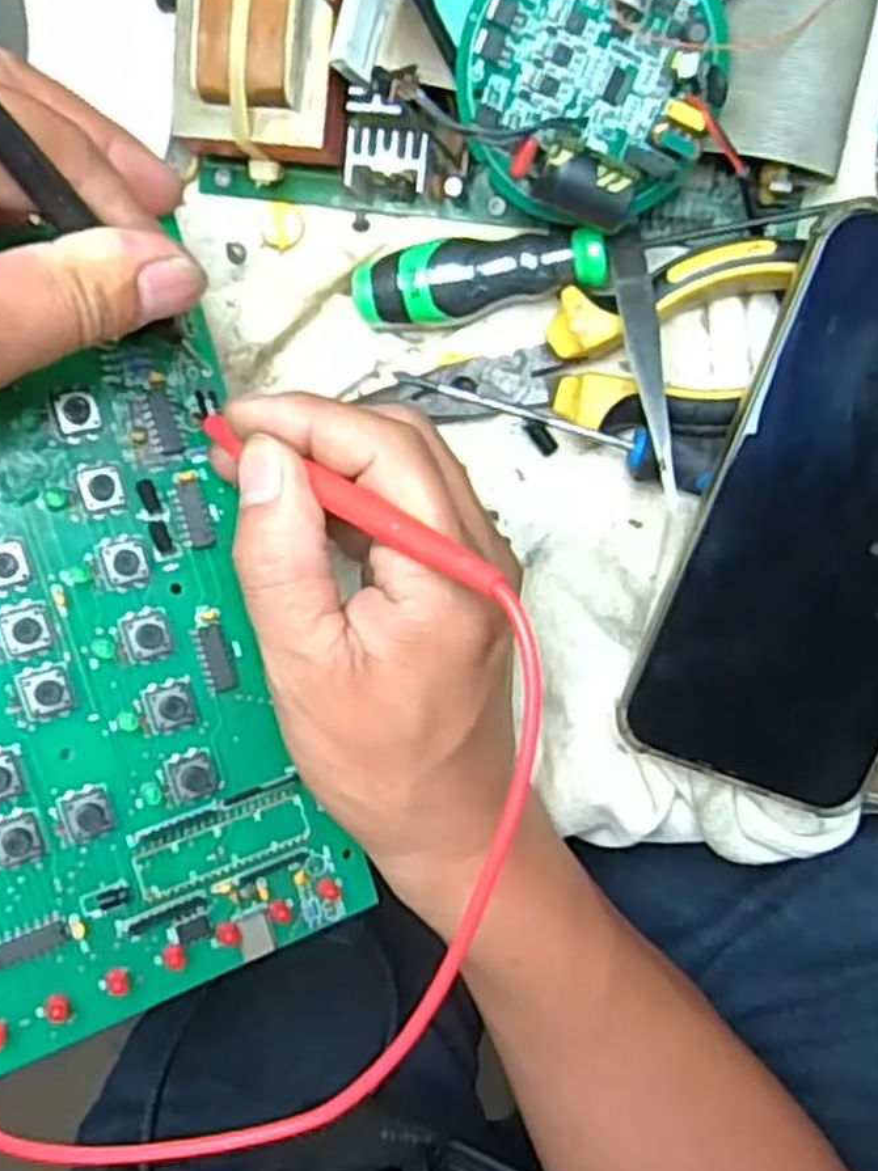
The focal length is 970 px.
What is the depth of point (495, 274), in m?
0.29
